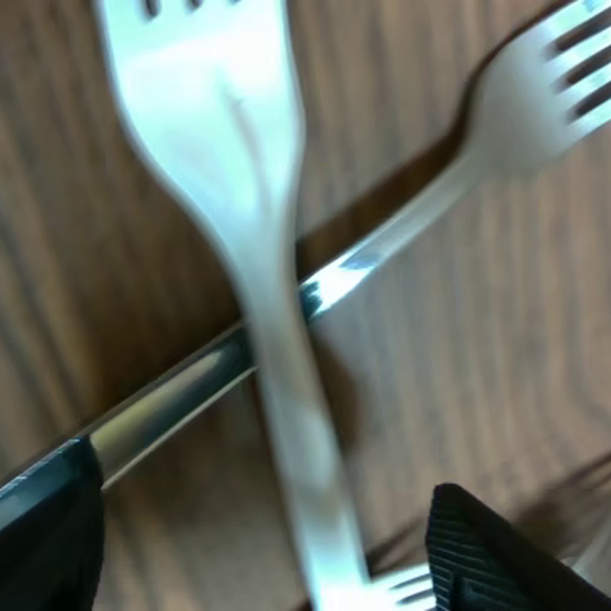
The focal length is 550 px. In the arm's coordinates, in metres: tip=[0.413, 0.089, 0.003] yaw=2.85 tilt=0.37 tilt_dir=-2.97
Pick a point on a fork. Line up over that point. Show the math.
Fork: pixel (201, 56)
Where the gripper would land: (243, 464)
Error right in the image ~ -0.007 m
Error up in the image ~ 0.072 m
Image right, in the arm's axes = (cos(yaw), sin(yaw)) = (cos(2.85), sin(2.85)) = (-0.958, 0.287)
Image up, in the arm's axes = (-sin(yaw), cos(yaw)) = (-0.287, -0.958)
Move = error right * image right + error up * image up = -0.007 * (-0.958, 0.287) + 0.072 * (-0.287, -0.958) = (-0.014, -0.071) m
New position = tip + move = (0.413, 0.089) + (-0.014, -0.071) = (0.399, 0.018) m
Distance to move = sqrt((-0.014)**2 + (-0.071)**2) = 0.072 m
Lined up before moving (within 0.02 m)? 0.072 >= 0.02, so no
